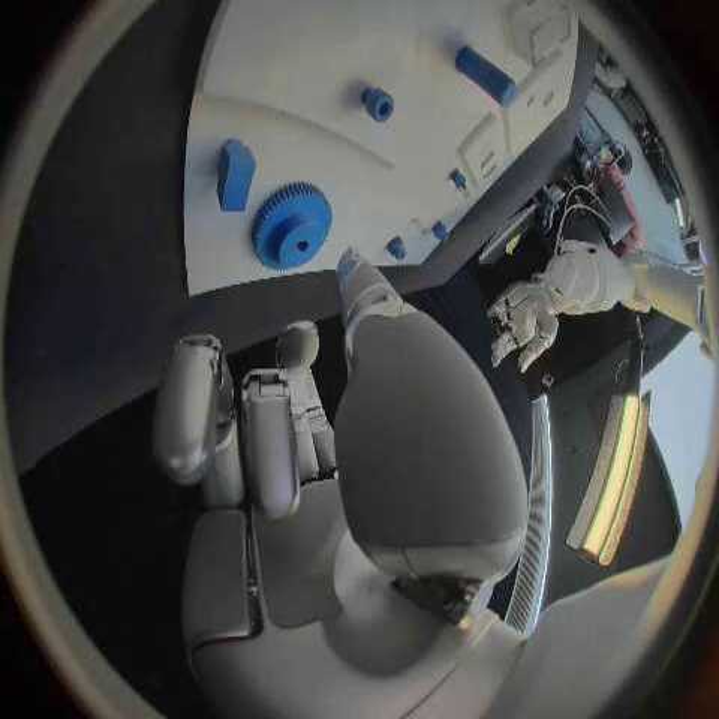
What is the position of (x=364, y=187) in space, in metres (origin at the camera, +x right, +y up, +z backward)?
(0.009, 0.116, -0.147)

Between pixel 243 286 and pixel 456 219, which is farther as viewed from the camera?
pixel 456 219

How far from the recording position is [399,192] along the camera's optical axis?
173 millimetres

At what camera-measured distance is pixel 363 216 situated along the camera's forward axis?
0.18 meters

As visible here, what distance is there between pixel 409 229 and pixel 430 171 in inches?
3.34

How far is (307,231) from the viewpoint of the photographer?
12.8 cm

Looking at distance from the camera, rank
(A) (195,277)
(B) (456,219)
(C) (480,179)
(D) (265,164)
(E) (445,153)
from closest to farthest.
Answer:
1. (D) (265,164)
2. (A) (195,277)
3. (E) (445,153)
4. (C) (480,179)
5. (B) (456,219)

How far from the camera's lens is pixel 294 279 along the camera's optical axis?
207 mm

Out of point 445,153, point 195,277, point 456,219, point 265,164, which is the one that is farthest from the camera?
point 456,219

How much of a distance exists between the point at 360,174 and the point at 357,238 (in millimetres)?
73

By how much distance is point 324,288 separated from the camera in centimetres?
26.5

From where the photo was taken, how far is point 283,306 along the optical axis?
0.24m

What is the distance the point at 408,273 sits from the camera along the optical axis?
0.42 meters

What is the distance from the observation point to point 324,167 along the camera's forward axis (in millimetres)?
111

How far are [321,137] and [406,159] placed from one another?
8.5 cm

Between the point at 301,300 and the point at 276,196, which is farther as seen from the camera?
the point at 301,300

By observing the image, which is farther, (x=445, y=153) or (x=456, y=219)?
(x=456, y=219)

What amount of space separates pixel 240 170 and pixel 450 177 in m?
0.23

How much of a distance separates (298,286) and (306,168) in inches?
4.98

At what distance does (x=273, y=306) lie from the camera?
0.727 ft

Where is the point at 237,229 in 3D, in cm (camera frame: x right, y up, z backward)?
(-7.8, 7.0, -11.2)

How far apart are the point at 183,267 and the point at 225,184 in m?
0.08

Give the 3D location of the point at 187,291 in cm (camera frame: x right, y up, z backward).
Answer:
(-12.9, 4.3, -12.2)
